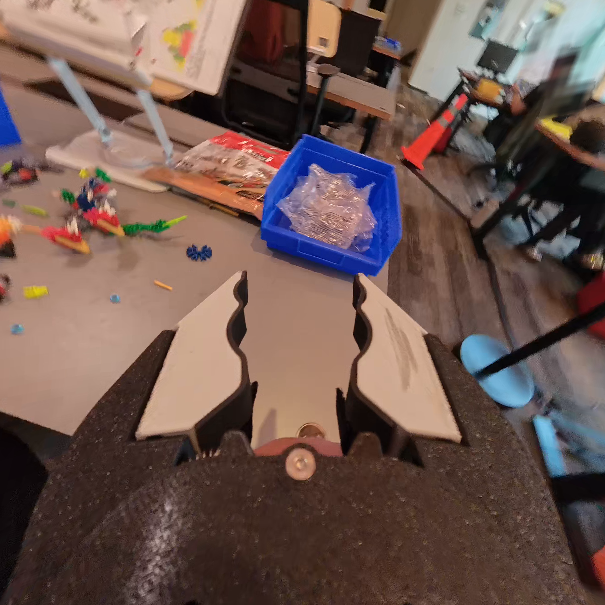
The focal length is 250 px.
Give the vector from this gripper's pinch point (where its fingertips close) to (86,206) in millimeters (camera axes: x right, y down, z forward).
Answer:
(-306, -121, 206)

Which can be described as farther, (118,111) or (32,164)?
(118,111)

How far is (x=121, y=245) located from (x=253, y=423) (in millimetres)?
322

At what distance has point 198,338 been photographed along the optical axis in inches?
3.47

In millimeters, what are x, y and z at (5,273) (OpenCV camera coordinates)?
(-360, -35, 308)

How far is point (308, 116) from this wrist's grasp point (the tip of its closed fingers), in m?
1.697

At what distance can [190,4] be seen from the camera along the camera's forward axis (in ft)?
1.180

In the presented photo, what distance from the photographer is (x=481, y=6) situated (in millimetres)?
4700

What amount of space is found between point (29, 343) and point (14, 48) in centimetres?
311.8

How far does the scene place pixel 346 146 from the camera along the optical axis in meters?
2.931

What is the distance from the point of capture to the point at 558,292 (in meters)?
1.967

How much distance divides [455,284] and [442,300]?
0.240m

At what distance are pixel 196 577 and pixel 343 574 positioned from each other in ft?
0.073

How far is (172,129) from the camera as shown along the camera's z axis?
2.100 ft

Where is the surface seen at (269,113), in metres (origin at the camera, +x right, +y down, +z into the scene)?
(-0.184, -1.046, 1.406)

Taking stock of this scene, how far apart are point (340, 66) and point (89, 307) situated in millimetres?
2937

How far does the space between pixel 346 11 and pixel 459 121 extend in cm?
218.2

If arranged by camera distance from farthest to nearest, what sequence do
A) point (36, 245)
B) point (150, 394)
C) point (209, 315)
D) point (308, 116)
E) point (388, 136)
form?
point (388, 136) → point (308, 116) → point (36, 245) → point (209, 315) → point (150, 394)

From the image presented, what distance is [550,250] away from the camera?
235.3 centimetres

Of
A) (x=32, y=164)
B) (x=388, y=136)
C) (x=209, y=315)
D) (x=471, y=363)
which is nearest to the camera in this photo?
(x=209, y=315)

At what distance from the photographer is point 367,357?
8.2cm

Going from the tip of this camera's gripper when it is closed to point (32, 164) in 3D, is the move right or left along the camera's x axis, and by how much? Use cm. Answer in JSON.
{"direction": "left", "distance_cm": 46.0}

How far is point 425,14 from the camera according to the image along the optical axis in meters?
4.891

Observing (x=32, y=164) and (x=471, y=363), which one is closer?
(x=32, y=164)

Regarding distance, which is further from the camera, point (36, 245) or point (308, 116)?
point (308, 116)

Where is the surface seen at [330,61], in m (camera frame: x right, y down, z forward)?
(0.249, -2.129, 2.244)

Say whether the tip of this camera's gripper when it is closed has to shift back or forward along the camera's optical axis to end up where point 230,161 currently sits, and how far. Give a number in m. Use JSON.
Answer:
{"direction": "forward", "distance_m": 0.441}
